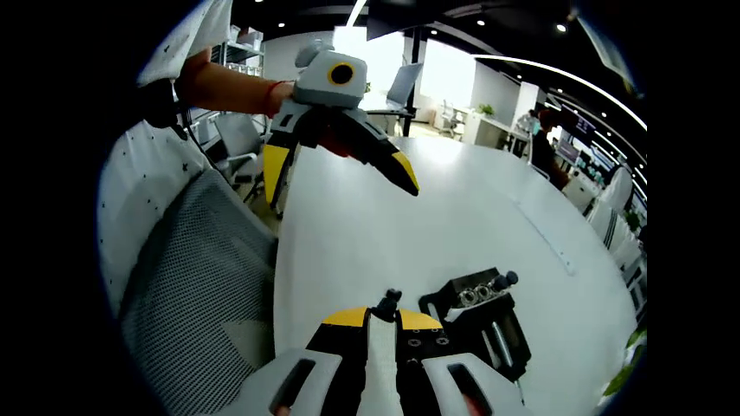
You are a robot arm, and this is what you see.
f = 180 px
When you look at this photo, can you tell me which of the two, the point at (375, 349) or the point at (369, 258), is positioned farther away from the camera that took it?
the point at (369, 258)
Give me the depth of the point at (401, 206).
35.7 cm
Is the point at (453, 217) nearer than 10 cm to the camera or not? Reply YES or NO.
NO
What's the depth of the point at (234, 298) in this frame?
15.6 cm
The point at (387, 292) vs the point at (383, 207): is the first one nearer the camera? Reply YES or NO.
YES
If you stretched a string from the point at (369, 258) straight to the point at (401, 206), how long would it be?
14.1 cm
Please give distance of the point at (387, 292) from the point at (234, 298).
19.5 cm
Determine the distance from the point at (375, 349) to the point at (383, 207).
24.6 cm
